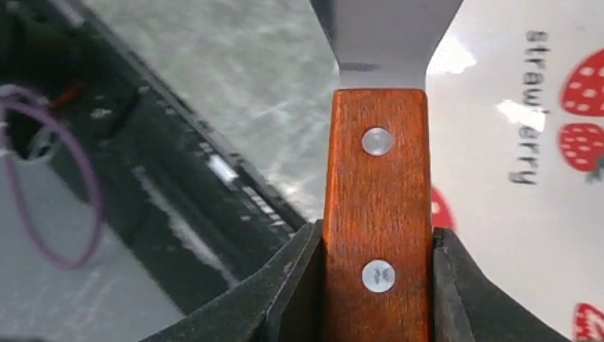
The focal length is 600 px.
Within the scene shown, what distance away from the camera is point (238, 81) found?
0.529 meters

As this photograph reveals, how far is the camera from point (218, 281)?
1.666ft

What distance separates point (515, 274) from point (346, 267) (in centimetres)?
30.2

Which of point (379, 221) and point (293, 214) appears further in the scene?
point (293, 214)

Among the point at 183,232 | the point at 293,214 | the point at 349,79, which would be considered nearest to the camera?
the point at 349,79

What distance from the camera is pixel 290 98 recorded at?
1.640 feet

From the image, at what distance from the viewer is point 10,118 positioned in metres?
0.662

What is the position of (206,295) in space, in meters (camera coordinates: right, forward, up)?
(-0.075, 0.512, -0.101)

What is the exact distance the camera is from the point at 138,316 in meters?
0.549

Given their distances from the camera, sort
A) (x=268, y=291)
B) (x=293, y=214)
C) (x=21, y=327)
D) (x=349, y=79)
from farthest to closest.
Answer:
(x=21, y=327) > (x=293, y=214) > (x=349, y=79) > (x=268, y=291)

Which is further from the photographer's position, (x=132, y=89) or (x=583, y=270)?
(x=132, y=89)

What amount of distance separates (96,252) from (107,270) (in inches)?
0.86

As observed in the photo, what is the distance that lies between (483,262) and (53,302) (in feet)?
1.342

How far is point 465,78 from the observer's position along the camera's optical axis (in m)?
0.420

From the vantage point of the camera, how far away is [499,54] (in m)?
0.410

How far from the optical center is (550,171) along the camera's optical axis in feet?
1.257

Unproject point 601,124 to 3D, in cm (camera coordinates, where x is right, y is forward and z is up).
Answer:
(19.7, 36.9, 3.0)

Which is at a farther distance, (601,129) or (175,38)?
(175,38)

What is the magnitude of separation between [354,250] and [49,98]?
547 millimetres

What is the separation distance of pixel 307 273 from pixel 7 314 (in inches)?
23.79

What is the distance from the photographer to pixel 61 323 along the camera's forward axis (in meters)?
0.594

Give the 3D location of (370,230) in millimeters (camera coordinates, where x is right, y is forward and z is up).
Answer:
(14, 125, -12)

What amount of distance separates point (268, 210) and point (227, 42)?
0.507 ft
